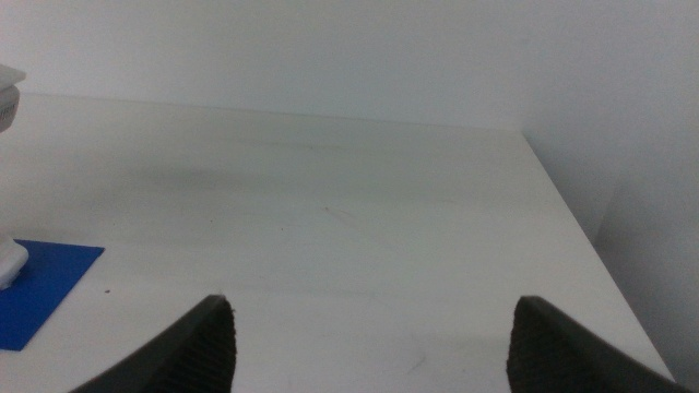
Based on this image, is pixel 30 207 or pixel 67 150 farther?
pixel 67 150

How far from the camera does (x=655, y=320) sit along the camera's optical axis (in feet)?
1.872

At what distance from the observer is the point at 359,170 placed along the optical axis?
0.520m

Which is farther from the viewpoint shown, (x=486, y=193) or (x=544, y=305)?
(x=486, y=193)

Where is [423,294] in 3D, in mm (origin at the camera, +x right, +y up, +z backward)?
(59, -69, -357)

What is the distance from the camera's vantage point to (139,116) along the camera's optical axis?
0.614m

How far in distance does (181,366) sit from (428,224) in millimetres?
365

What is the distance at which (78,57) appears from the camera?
0.605 m

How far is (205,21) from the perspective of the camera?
58.0cm

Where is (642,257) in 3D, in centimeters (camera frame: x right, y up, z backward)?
(36.6, -7.1, -60.4)

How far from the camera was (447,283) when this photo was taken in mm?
368

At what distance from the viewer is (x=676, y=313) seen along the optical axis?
54.1 centimetres

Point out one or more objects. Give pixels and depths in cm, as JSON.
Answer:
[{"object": "table", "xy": [360, 218], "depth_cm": 43.9}]

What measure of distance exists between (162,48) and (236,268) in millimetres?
353

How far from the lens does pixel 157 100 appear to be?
0.637m

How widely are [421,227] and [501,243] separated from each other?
6.9 cm

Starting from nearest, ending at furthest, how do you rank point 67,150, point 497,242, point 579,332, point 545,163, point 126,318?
1. point 579,332
2. point 126,318
3. point 497,242
4. point 67,150
5. point 545,163

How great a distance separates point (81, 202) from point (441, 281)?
31.7 cm
